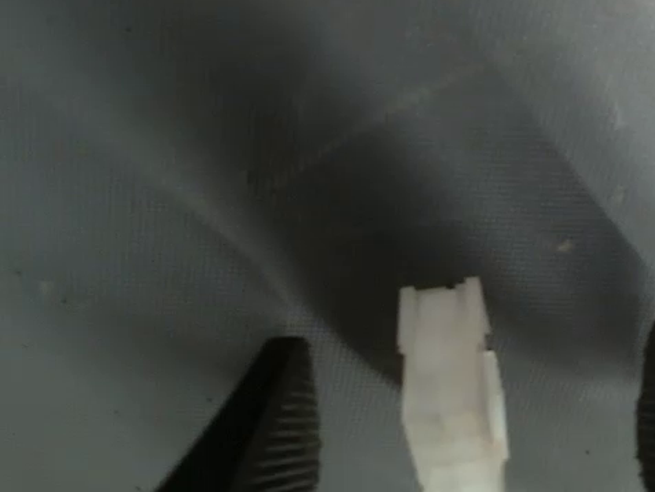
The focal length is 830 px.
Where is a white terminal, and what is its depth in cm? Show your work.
Location: (452, 389)
Endpoints: (401, 391), (501, 383)
Apparent size = sqrt((501 - 401)**2 + (391 - 383)**2) = 100 px
Physical size ~ 1.3 cm
Depth = focal length * physical size / apparent size = 830 * 1.3 / 100 = 10.8 cm
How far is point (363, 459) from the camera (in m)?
0.13
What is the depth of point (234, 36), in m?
0.10
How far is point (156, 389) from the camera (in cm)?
13.1
